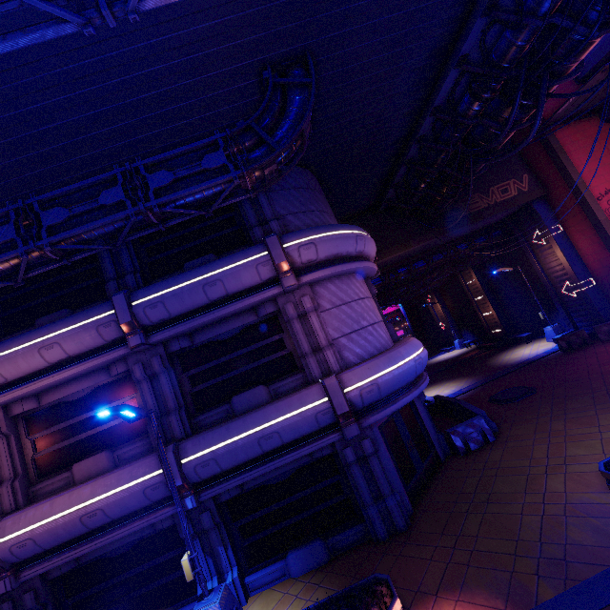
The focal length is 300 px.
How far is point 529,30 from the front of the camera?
8.61 m

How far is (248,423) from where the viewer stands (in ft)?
27.9

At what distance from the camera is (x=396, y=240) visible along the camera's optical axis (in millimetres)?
18938

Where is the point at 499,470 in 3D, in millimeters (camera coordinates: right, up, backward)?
(6091, -5168, -9531)

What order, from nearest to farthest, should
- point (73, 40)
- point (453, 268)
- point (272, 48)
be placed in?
point (73, 40), point (272, 48), point (453, 268)

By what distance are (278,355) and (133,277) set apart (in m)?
5.34

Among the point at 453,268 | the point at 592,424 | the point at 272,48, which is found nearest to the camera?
the point at 272,48

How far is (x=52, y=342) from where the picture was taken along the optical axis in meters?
8.76

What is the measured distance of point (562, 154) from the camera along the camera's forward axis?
58.9 ft

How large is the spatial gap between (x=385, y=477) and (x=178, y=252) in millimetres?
9887

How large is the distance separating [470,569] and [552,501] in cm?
278

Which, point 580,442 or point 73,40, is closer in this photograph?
point 73,40

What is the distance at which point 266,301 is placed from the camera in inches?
396

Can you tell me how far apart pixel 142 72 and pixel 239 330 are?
703 cm

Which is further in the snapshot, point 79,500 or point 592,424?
point 592,424

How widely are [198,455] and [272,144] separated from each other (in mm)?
8297

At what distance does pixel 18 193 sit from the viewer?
845cm

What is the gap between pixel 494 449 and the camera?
35.6 feet

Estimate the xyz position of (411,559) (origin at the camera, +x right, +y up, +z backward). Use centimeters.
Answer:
(261, -625, -748)

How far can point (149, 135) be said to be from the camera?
27.5ft

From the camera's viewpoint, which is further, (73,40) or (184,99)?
(184,99)

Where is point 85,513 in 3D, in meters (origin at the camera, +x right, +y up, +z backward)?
(-5.73, -5.43, -7.95)

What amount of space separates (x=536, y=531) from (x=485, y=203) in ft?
60.1
